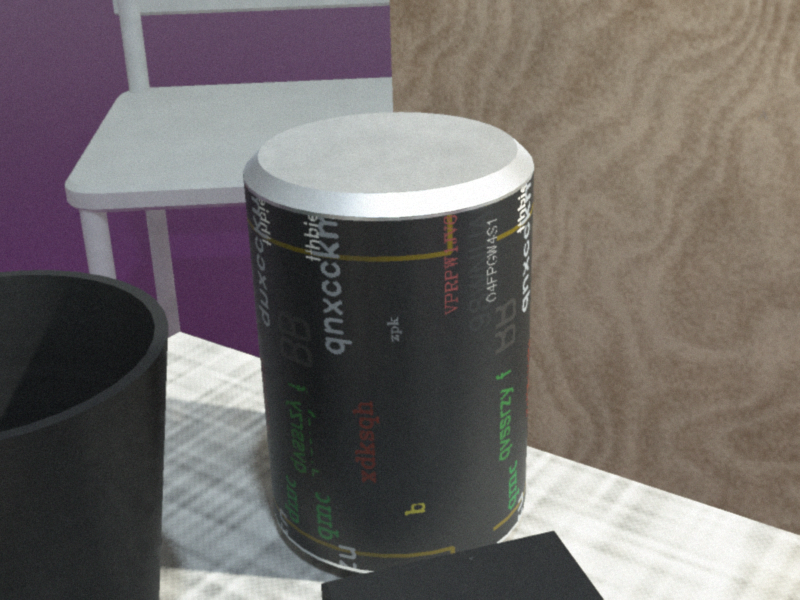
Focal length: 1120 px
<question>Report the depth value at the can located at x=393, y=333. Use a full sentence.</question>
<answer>The can located at x=393, y=333 lies at roughly 26.6 cm from the camera.</answer>
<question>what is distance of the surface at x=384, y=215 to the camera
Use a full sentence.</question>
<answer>In camera coordinates, the surface at x=384, y=215 has a depth of 25.3 cm.</answer>
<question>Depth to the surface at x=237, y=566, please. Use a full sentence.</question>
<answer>From where the picture was taken, the surface at x=237, y=566 is about 30.8 cm away.</answer>
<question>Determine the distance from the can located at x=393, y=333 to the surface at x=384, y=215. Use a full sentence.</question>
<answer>The distance of the can located at x=393, y=333 from the surface at x=384, y=215 is about 3.0 cm.</answer>
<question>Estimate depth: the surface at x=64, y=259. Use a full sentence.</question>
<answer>From where the picture was taken, the surface at x=64, y=259 is about 219.5 cm away.</answer>
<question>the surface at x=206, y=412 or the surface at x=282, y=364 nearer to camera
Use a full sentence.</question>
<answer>Of the surface at x=206, y=412 and the surface at x=282, y=364, the lower depth value goes to the surface at x=282, y=364.</answer>
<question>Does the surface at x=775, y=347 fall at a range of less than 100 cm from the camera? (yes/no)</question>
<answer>Yes</answer>
